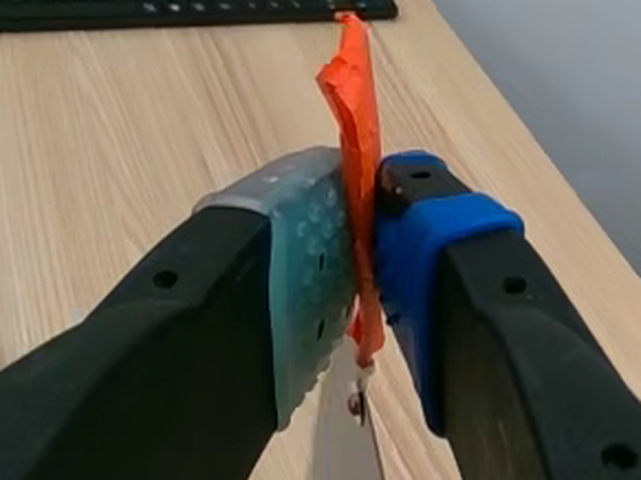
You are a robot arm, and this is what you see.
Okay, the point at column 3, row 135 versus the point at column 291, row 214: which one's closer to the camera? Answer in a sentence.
The point at column 291, row 214 is closer.

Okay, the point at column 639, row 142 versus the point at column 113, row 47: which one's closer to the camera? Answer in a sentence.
The point at column 113, row 47 is closer.

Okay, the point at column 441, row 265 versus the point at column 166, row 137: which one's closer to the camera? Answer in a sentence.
The point at column 441, row 265 is closer.

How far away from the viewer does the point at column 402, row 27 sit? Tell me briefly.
Around 738 mm.

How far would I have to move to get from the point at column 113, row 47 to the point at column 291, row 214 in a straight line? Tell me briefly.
589 mm

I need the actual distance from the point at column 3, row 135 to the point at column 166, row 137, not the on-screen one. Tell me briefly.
Looks like 101 mm.

